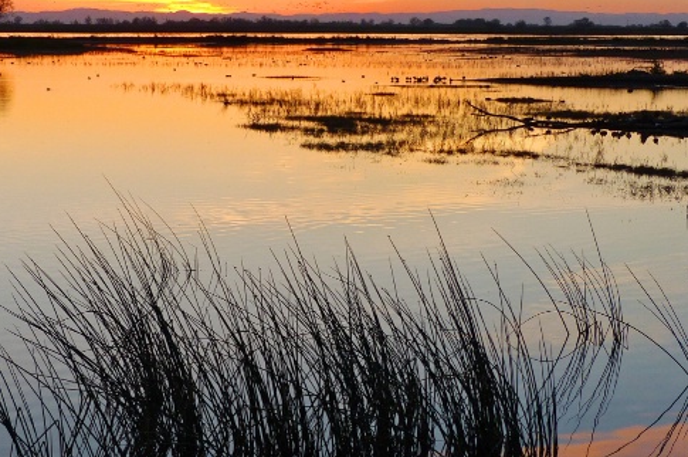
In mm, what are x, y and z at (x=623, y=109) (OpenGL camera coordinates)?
(8066, 3411, -33342)

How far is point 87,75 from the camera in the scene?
51.3m

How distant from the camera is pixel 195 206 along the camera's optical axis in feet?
57.1

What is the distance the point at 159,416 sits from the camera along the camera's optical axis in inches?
280

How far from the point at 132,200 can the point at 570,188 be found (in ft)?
24.4

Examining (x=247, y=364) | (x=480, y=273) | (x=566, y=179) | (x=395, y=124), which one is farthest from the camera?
(x=395, y=124)

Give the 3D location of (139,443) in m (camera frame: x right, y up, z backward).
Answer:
(-1.29, -1.36, -7.06)

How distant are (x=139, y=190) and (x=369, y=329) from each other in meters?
12.7

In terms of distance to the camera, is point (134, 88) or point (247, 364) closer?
point (247, 364)

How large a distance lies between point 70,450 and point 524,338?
15.7ft

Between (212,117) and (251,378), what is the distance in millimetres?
25345

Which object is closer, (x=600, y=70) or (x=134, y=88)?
(x=134, y=88)

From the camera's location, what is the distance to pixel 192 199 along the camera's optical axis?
18218mm

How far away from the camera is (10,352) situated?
31.1 feet

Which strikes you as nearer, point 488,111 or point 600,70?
point 488,111

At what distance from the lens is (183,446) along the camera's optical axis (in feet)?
23.3

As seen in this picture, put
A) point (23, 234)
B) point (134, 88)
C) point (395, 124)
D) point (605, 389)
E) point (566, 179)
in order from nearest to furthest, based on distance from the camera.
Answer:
point (605, 389), point (23, 234), point (566, 179), point (395, 124), point (134, 88)

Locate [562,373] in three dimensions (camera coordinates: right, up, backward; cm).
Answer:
(177, -118, -923)

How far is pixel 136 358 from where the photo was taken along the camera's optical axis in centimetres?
721

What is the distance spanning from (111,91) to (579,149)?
71.9 feet

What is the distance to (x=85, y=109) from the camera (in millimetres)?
34490

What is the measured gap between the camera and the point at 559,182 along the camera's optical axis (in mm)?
20188

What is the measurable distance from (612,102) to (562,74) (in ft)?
45.8
